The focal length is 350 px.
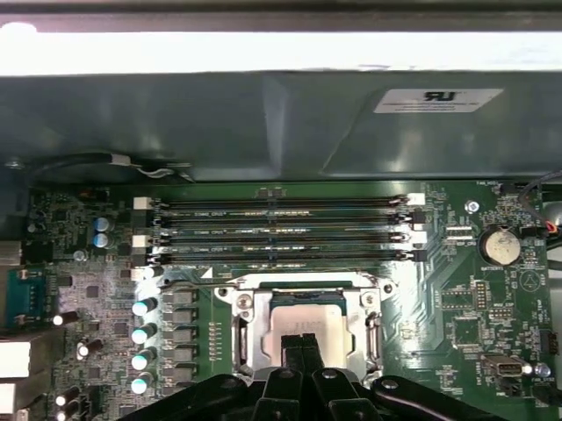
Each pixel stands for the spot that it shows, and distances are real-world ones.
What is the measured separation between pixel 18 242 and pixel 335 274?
166 mm

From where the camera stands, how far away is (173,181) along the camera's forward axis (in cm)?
20.1

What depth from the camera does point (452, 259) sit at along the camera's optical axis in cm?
20.2

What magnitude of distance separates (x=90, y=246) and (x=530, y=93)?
8.37 inches

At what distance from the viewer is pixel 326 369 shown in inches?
4.53

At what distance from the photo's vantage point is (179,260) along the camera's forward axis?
19.8 centimetres

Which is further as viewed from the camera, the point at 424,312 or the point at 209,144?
the point at 424,312

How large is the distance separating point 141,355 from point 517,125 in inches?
7.93

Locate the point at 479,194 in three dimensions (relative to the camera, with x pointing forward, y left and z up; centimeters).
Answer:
(20.5, -11.8, 1.2)

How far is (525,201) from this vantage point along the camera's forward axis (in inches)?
7.94

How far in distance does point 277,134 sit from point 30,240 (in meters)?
0.148

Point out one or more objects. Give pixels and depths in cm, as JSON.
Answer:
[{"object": "single cpu cover", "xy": [299, 285], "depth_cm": 19.7}]

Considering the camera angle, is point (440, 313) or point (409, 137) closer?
point (409, 137)

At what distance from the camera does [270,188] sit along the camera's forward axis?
0.665ft

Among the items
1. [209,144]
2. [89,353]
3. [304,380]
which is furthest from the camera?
[89,353]

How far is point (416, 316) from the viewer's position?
0.199m

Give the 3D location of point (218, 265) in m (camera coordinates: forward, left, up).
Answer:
(0.199, 0.035, -0.029)

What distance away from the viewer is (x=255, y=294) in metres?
0.192
